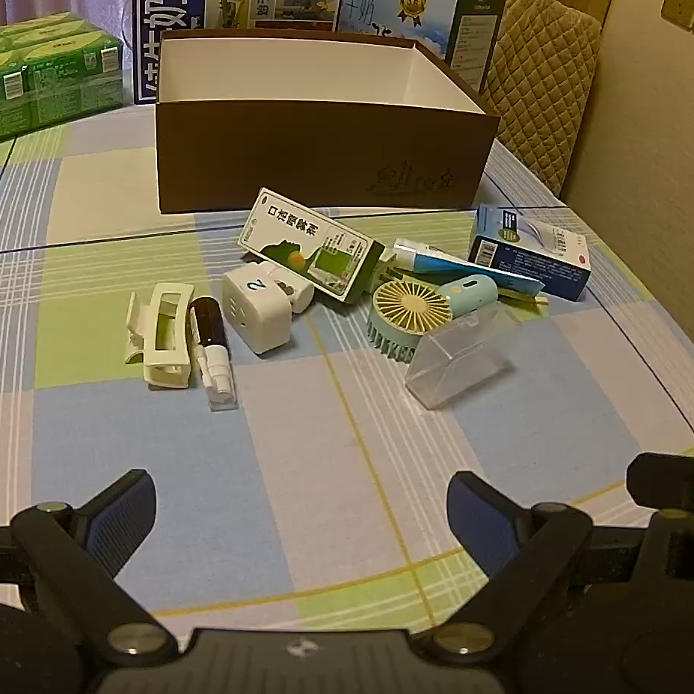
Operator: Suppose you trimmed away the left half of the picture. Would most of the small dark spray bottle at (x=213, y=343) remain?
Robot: no
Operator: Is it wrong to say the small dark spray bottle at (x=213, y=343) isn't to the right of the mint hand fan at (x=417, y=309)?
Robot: no
